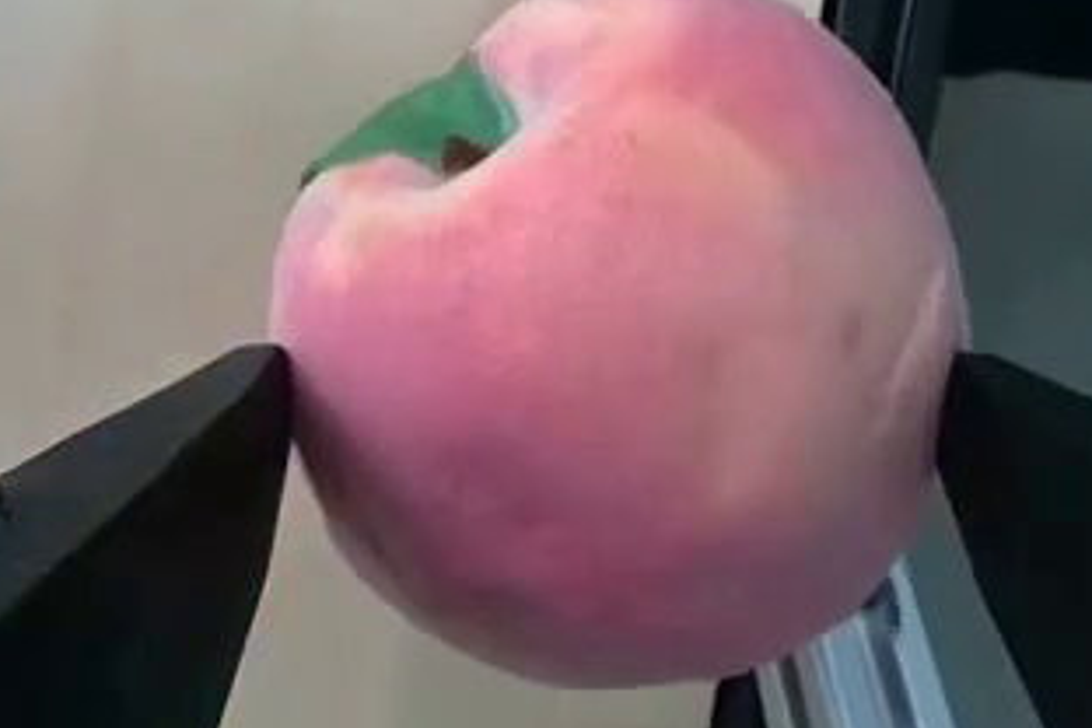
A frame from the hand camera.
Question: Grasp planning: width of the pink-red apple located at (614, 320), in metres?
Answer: 0.062 m

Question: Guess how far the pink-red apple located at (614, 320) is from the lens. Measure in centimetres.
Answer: 9.0 cm

